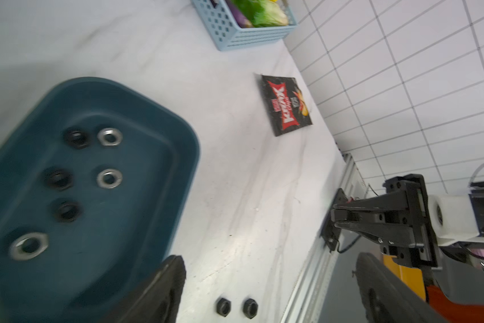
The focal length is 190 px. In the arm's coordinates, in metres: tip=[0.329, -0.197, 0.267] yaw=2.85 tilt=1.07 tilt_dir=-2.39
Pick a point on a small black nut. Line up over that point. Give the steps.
Small black nut: at (75, 136)
Going straight down, the gripper lands at: (144, 247)
Offset right in the image: about -0.103 m
Offset up in the image: about 0.120 m
Image right, in the arm's axes = (cos(yaw), sin(yaw)) = (cos(2.85), sin(2.85)) = (-0.958, 0.287)
Image up, in the arm's axes = (-sin(yaw), cos(yaw)) = (-0.287, -0.958)
Move = offset right * image right + offset up * image up = -0.103 * (-0.958, 0.287) + 0.120 * (-0.287, -0.958) = (0.064, -0.145) m
Goal = tip + move = (0.329, -0.197) + (0.064, -0.145) = (0.393, -0.342) m
Length of the move = sqrt(0.064^2 + (-0.145)^2) = 0.158 m
Lined up before the move (within 0.02 m)? 0.158 >= 0.02, so no
